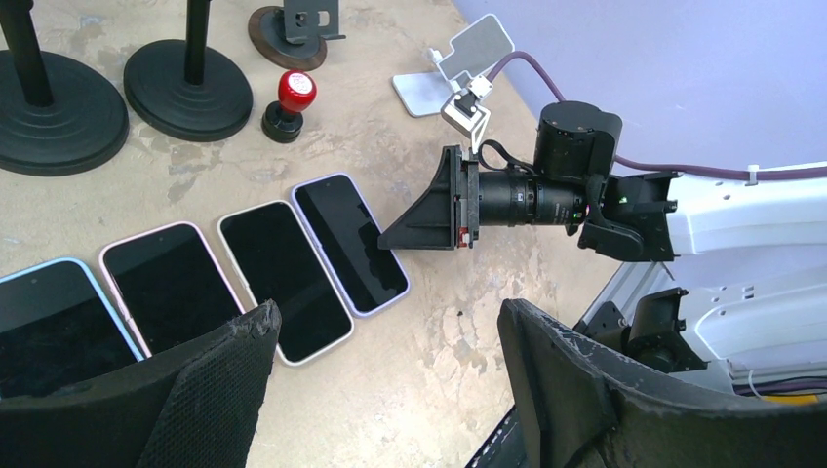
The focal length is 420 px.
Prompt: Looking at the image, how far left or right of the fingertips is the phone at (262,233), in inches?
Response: 5 in left

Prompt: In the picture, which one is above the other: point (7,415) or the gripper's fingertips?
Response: The gripper's fingertips

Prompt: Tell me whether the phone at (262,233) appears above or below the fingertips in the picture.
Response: Above

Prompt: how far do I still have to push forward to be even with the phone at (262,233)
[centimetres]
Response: Approximately 18 cm

